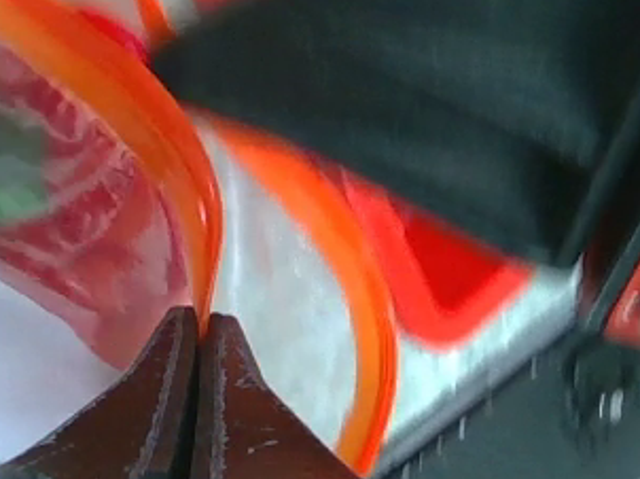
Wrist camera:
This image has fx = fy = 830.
Comparing point <516, 200> and point <94, 416>, the smaller distance from the camera belongs to point <94, 416>.
The vector from point <94, 416> to point <348, 357> has a length of 12.3 in.
The picture puts point <539, 439> at a depth of 18.9 in.
